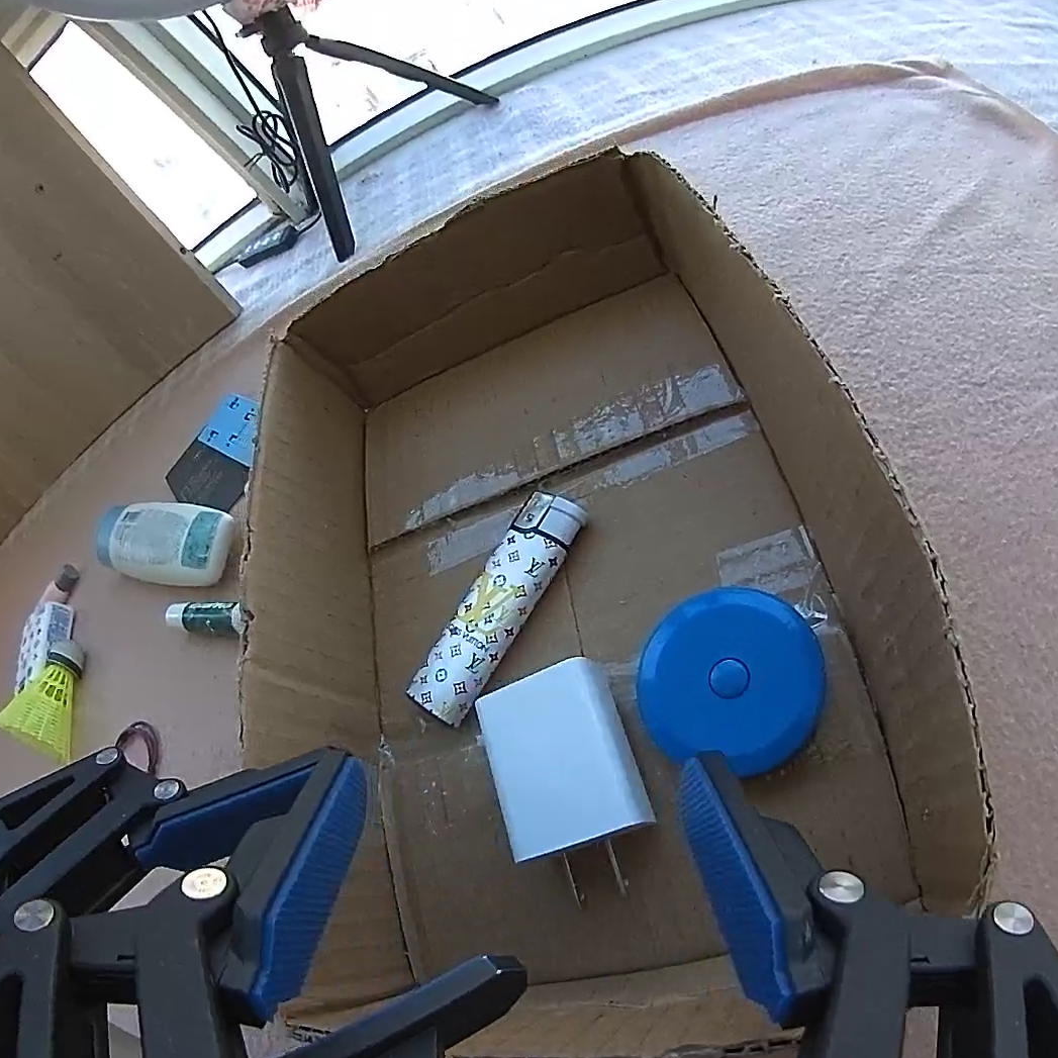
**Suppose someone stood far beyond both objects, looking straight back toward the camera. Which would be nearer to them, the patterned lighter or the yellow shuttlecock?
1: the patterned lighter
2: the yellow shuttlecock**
2

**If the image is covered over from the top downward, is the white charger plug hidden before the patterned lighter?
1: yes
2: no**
2

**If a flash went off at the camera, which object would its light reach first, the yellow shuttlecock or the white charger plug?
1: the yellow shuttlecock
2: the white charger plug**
2

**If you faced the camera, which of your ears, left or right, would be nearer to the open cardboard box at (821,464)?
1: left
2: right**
1

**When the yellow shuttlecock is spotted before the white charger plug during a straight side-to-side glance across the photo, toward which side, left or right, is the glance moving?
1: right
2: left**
1

